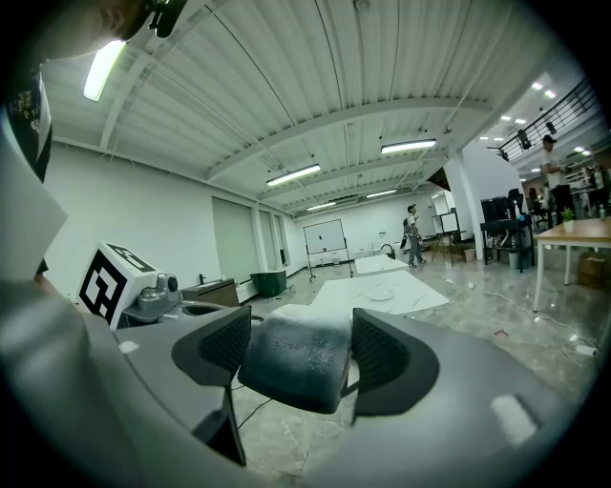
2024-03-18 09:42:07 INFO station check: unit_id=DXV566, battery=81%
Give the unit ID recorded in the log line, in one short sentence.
The unit ID is DXV566.

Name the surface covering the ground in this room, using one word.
Tile

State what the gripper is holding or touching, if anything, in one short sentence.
The gripper is holding a dark, rounded object with a whitish top between its jaws.

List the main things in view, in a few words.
Gripper jaws, dark object, marker cube, tables, whiteboard, green bin, people, ceiling lights

I'm trying to figure out if the plate at (381, 295) or point (294, 132) is closer to the camera. Which?
plate at (381, 295)

